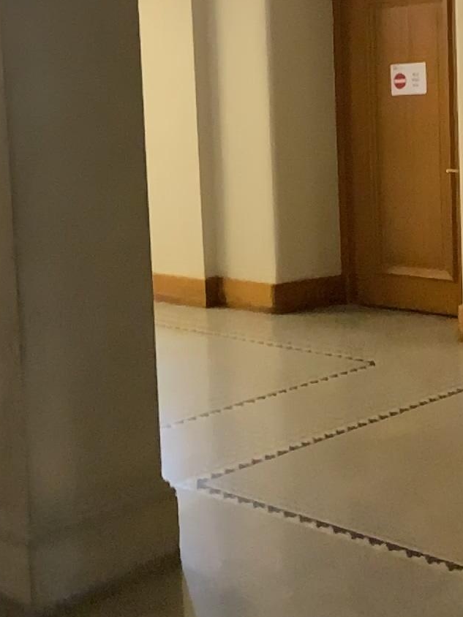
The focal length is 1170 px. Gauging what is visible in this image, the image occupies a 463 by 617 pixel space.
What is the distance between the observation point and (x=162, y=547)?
4.01 m

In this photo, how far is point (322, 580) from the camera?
12.9ft

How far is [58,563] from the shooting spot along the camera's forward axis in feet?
12.2

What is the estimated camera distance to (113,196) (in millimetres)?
3723

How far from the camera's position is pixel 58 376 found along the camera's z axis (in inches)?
145

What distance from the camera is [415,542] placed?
13.8 ft

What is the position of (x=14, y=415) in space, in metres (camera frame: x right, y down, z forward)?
(-0.67, 0.33, 3.67)

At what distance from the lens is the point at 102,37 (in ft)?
11.9

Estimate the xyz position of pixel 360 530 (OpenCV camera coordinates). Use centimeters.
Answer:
(47, 80, 434)

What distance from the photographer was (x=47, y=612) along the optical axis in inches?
146

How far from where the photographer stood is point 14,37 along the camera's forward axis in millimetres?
3470
